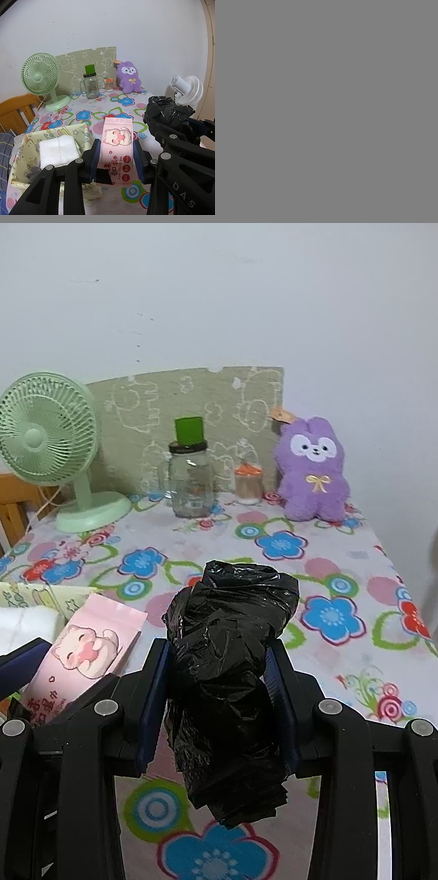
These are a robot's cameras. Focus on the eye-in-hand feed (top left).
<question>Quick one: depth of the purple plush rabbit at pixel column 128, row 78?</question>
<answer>22.5 in</answer>
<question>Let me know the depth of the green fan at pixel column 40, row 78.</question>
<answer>14.9 in</answer>
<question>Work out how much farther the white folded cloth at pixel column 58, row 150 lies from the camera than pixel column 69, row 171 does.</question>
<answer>4.5 in</answer>
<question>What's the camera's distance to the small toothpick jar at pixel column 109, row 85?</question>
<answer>24.5 in</answer>
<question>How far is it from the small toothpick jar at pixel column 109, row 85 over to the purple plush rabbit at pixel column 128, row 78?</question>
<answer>5.1 in</answer>
